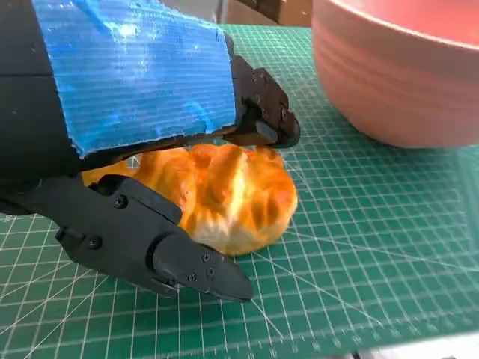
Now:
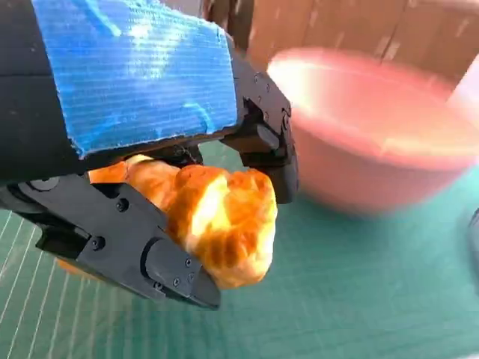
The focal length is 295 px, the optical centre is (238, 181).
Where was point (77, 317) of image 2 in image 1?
hidden
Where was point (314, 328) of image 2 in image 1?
[384, 258]
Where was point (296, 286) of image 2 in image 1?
[359, 213]
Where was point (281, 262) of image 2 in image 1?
[339, 188]
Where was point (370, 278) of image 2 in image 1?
[450, 209]
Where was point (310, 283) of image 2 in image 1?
[376, 211]
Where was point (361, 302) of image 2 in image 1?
[441, 234]
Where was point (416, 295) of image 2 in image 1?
out of view
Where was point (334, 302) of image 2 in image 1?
[407, 232]
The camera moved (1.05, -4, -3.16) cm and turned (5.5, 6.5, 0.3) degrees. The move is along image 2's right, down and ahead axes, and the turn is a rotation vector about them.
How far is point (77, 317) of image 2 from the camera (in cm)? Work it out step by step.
In image 1: hidden, so can't triangulate
Depth: about 17.0 cm
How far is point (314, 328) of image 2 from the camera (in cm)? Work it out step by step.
In image 1: (384, 258)
Lens distortion: small
With the camera's turn undone = (384, 258) rotated by (-5.5, -6.5, -0.3) degrees = (348, 284)
Disparity in y = 284 - 328 = -44 px
Pixels from centre = 284 - 181 = 103 px
Depth = (focal length * move down - pixels from centre * move ahead) / disparity = (295 * (-4) - 103 * (-3.16)) / (-44) = (-1180 - (-325.48)) / (-44) = -854.52 / (-44) = 19.4 cm
